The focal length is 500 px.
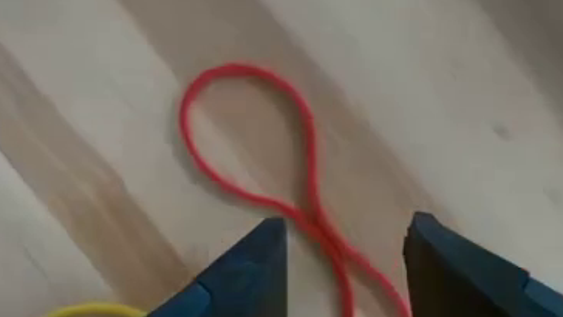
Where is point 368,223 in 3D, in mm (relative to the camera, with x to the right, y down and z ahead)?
(22, 16, 126)

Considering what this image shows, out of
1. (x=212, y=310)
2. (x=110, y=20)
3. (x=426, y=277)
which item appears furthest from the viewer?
(x=110, y=20)

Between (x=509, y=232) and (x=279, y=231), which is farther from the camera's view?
(x=509, y=232)

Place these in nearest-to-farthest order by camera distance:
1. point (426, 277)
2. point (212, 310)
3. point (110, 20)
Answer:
point (212, 310) → point (426, 277) → point (110, 20)

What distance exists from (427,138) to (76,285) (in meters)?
0.094

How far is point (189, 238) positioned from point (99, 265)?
0.074 feet

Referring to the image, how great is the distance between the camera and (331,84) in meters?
0.125

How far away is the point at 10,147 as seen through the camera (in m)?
0.123

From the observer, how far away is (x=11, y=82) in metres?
0.122

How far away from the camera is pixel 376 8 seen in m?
0.124

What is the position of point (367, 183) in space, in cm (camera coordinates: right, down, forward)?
(2.2, 0.6, 12.6)

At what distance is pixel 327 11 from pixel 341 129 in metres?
0.030

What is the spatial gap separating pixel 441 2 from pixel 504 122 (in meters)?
0.035

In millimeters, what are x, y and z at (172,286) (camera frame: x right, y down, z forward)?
(-27, 32, 125)

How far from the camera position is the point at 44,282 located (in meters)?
0.124

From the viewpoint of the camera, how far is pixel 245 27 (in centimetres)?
12.4

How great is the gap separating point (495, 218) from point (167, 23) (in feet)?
0.316

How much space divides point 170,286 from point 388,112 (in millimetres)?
69

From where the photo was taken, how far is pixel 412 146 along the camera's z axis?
12.6cm

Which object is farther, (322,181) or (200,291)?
(322,181)

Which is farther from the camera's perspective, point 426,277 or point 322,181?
point 322,181

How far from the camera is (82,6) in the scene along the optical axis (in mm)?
122

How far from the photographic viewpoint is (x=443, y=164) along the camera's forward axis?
4.97 inches
